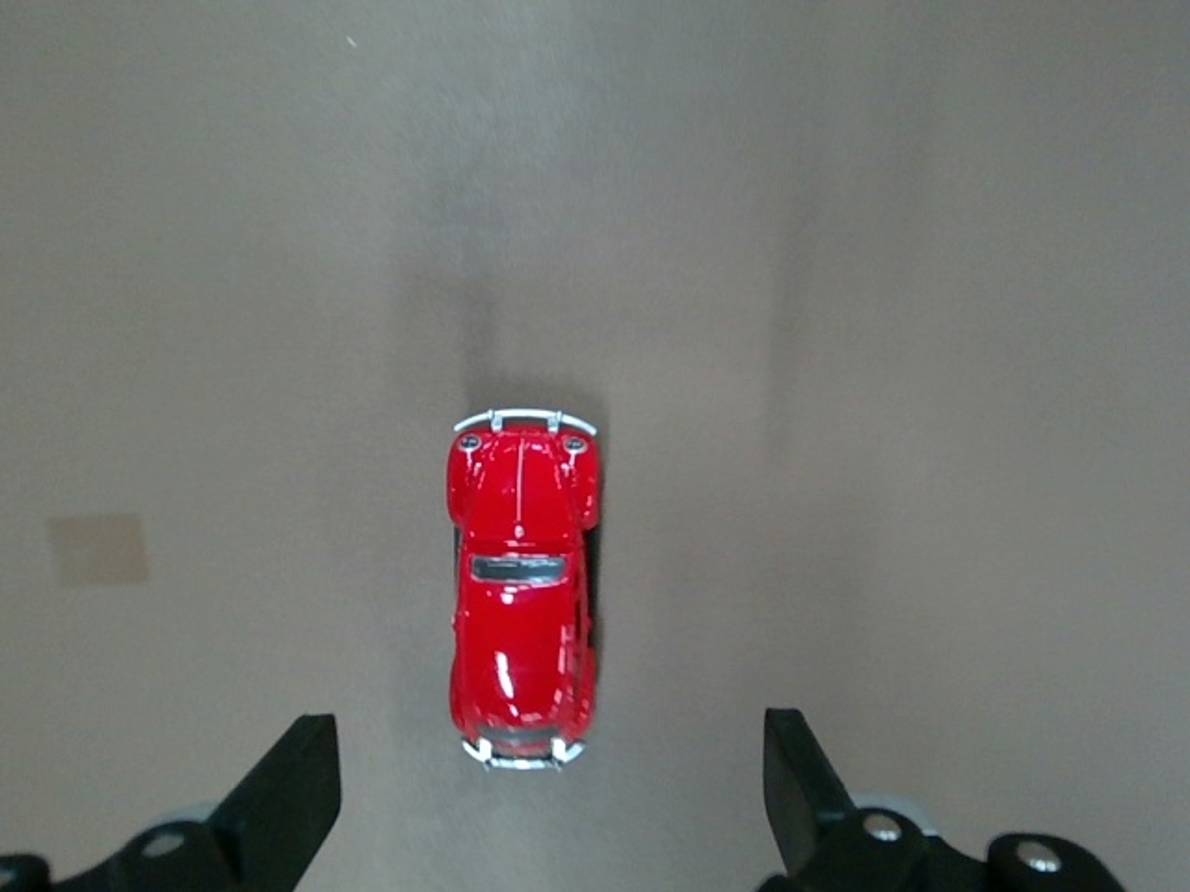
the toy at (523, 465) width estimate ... 3.8 cm
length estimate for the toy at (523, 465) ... 11.6 cm
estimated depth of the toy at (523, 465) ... 20.7 cm
